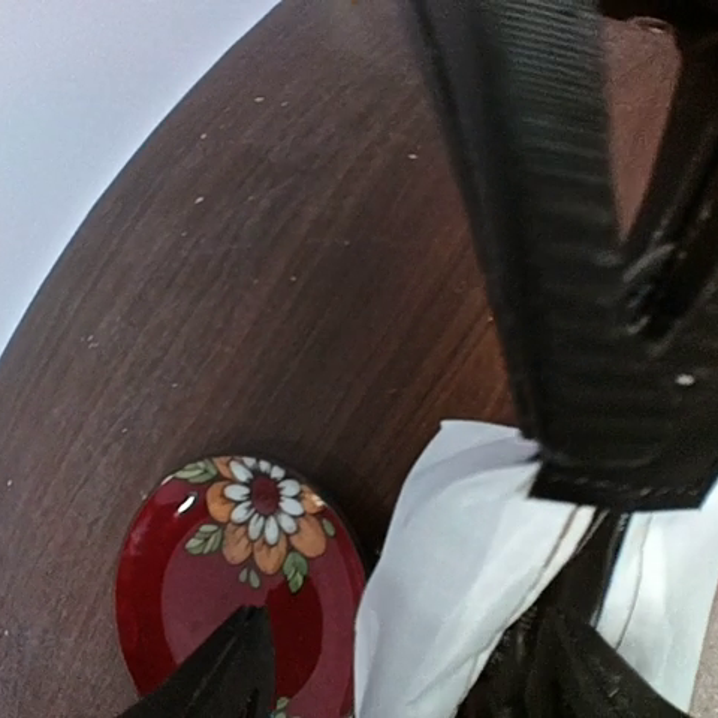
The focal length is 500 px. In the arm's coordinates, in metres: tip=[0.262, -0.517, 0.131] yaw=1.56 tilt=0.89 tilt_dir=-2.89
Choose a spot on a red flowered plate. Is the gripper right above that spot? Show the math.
Red flowered plate: at (232, 534)
Going straight down, the gripper lands at: (406, 635)
Offset right in the image: about -0.124 m
Offset up in the image: about 0.033 m
Image right, in the arm's axes = (cos(yaw), sin(yaw)) = (cos(1.56), sin(1.56)) = (0.011, 1.000)
Image up, in the arm's axes = (-sin(yaw), cos(yaw)) = (-1.000, 0.011)
Move = offset right * image right + offset up * image up = -0.124 * (0.011, 1.000) + 0.033 * (-1.000, 0.011) = (-0.034, -0.124) m
New position = tip + move = (0.262, -0.517) + (-0.034, -0.124) = (0.228, -0.641) m
Length of the move = sqrt((-0.034)^2 + (-0.124)^2) = 0.129 m
Lined up (within 0.02 m)? 0.129 >= 0.02, so no
